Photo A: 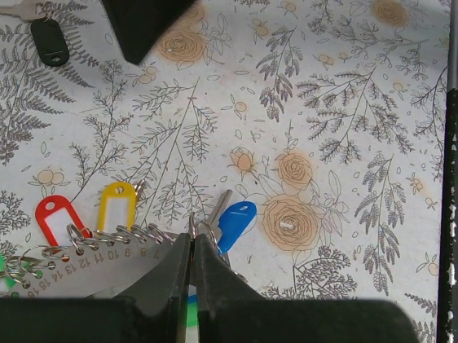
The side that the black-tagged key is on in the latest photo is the left.
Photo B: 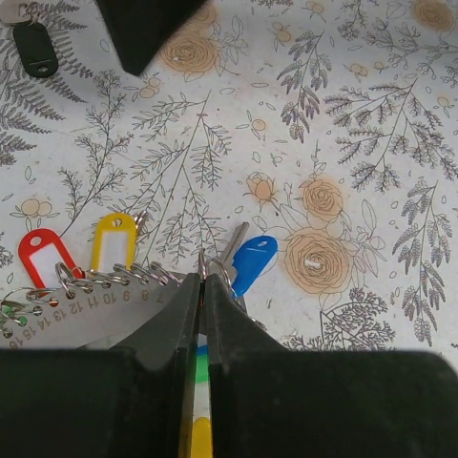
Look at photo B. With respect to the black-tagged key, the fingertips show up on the right side of the frame.
